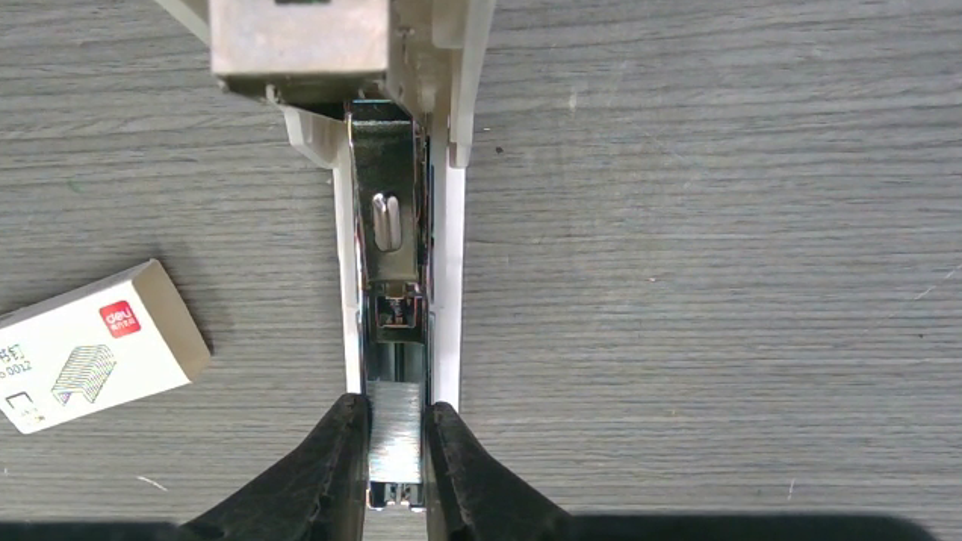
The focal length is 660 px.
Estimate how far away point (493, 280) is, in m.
0.166
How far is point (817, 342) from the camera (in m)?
0.168
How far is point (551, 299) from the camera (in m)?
0.167
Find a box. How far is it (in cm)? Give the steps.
Pixel: (100, 348)
Endpoints: (64, 294), (106, 407)
Apparent size = √((106 − 64)² + (407 − 294)²) = 121 px
Actual size ≈ 3.1 cm
Distance = focal length × actual size ÷ apparent size = 660 × 3.1 ÷ 121 = 16.9 cm
